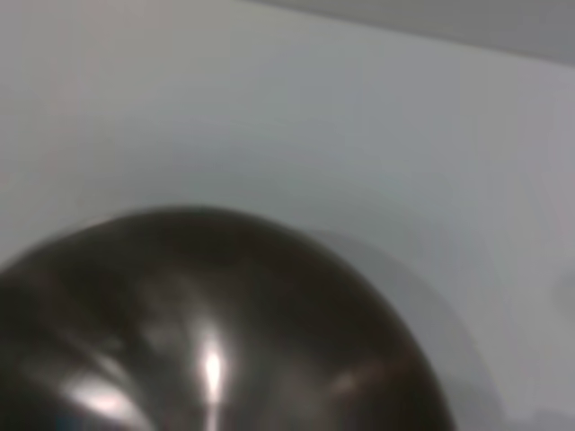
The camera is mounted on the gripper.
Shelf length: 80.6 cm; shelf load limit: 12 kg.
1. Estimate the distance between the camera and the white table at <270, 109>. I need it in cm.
Approx. 36.6 cm
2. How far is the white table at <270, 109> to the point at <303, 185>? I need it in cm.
Approx. 6.2 cm
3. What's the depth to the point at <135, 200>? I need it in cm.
Approx. 34.1 cm
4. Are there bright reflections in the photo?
Yes, there are.
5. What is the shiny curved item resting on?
A pale, whitish surface.
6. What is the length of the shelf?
80.6 cm
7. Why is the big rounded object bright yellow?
It isn't bright yellow; it's a dark brownish-black.
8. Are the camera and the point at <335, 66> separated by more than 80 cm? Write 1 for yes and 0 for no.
0
